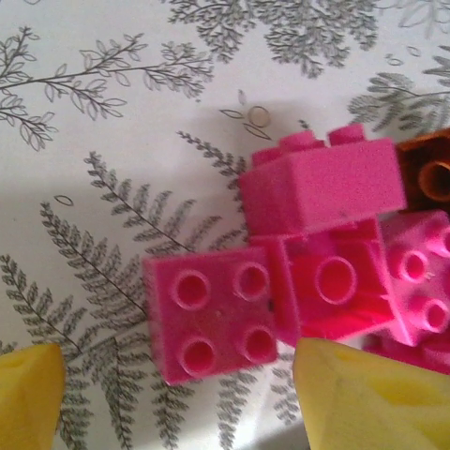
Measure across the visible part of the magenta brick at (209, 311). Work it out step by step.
Physical size: about 3.0 cm
Endpoints: (204, 254), (216, 373)
Apparent size = sqrt((216 - 204)^2 + (373 - 254)^2) = 120 px
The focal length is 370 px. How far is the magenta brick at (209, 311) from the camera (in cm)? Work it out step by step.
Distance = focal length * physical size / apparent size = 370 * 3.0 / 120 = 9.2 cm
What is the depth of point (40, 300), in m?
0.102
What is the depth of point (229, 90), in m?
0.119
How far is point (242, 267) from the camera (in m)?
0.091
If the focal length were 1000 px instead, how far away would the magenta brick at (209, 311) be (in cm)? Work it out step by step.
Distance = focal length * physical size / apparent size = 1000 * 3.0 / 120 = 25.0 cm
